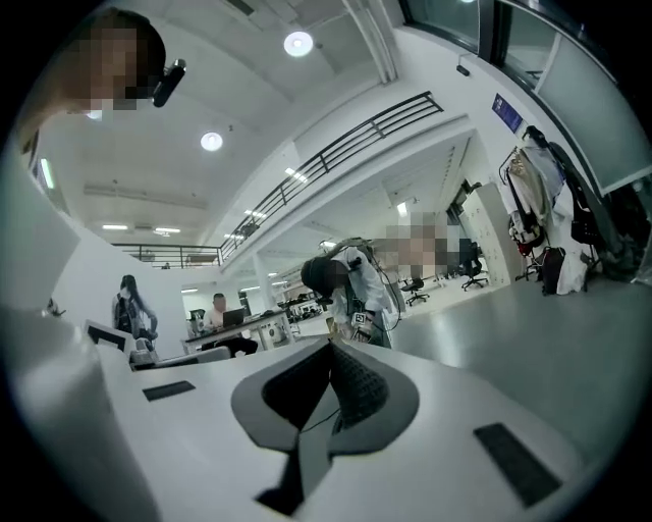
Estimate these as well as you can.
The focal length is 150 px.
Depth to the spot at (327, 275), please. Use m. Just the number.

0.87

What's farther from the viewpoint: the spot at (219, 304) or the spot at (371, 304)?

spot at (219, 304)

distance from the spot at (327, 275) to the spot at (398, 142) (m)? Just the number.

2.67

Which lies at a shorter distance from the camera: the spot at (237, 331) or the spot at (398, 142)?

spot at (237, 331)

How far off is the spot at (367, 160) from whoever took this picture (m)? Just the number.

2.36

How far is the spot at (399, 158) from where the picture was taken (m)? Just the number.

2.14

